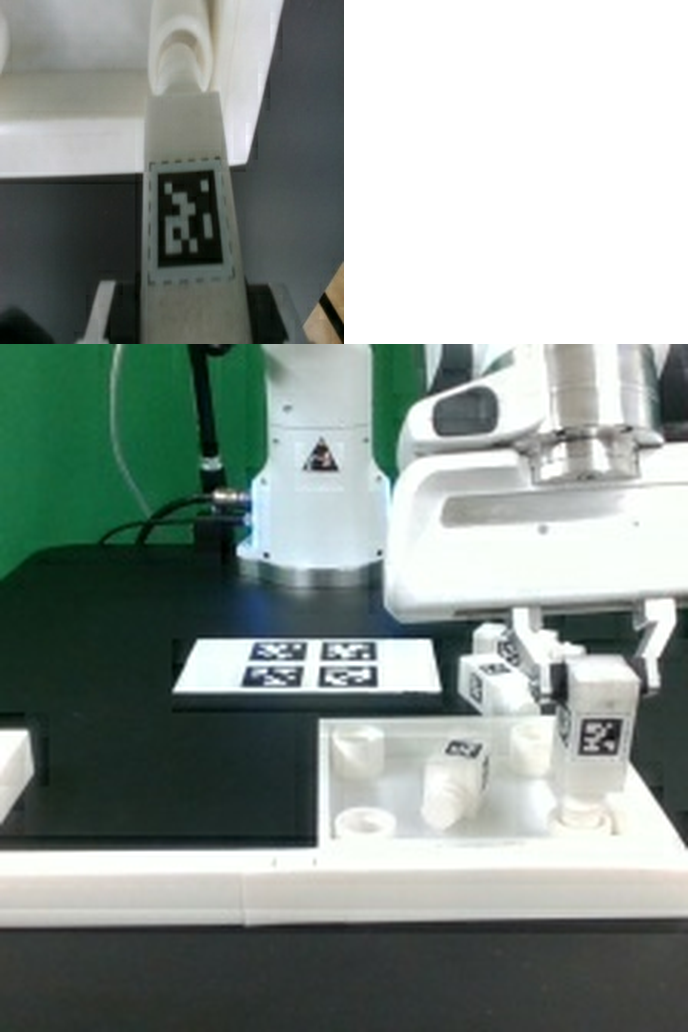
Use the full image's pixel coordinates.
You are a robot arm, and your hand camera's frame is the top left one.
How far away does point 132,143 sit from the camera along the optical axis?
0.147 meters

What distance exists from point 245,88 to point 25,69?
13.2cm

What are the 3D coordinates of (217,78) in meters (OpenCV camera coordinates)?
(0.023, -0.027, 0.129)

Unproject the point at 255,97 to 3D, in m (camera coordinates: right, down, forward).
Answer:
(0.046, -0.023, 0.137)

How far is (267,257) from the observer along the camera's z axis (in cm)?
27.4

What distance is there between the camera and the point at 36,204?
0.215 metres

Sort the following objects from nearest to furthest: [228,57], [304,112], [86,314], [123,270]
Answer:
1. [228,57]
2. [304,112]
3. [123,270]
4. [86,314]

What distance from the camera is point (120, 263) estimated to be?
10.37 inches

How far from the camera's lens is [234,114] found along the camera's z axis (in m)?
0.141

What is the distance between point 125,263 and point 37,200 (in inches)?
3.69

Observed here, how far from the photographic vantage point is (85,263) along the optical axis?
260 millimetres

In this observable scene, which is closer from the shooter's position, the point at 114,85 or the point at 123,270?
the point at 114,85

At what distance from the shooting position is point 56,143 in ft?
0.473

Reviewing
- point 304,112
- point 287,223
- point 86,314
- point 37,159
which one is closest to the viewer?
point 37,159

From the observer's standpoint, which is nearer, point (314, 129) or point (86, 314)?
point (314, 129)

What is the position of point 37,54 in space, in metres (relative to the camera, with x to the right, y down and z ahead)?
(-0.082, -0.039, 0.146)

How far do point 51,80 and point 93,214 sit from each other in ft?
0.301

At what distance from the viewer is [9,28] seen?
138 mm

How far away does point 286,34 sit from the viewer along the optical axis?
0.504 ft

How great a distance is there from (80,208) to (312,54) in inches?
7.70

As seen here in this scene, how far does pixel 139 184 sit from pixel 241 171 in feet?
0.291

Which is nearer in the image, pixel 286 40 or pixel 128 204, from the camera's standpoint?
pixel 286 40

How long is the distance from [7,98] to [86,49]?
0.161 feet
